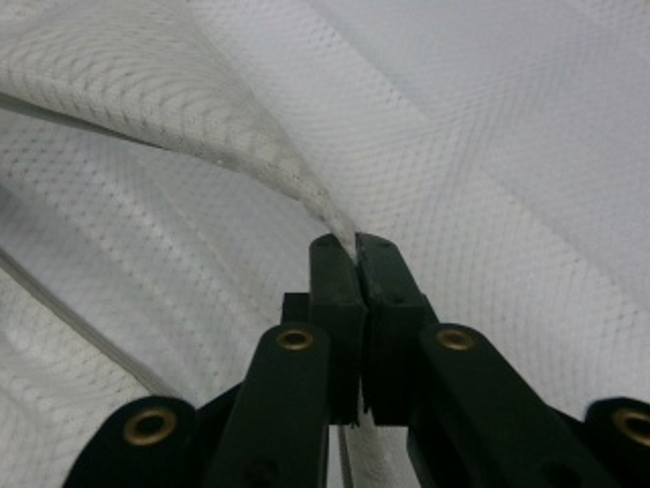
Which one is less deep in the scene, the spot at (638, 295) or the spot at (55, 397)? Reply in plain English.
The spot at (55, 397) is closer to the camera.
How far is the spot at (181, 318) from me, looking through this camera? Reply in plain English.
Approximately 191mm.
Which one is deeper in the image, the spot at (525, 161) or the spot at (86, 192)? Reply in plain English.
Farther: the spot at (525, 161)
Tell me how far into the scene the spot at (344, 123) sits, measured from the camera. Reply in plain English.
It's roughly 246mm from the lens.
Judge whether the spot at (594, 92) lies more than 470mm away from the camera.
No.
In the actual world, the spot at (525, 161) is how far from the spot at (594, 92)? Reply in plain English.
It comes to 76mm.
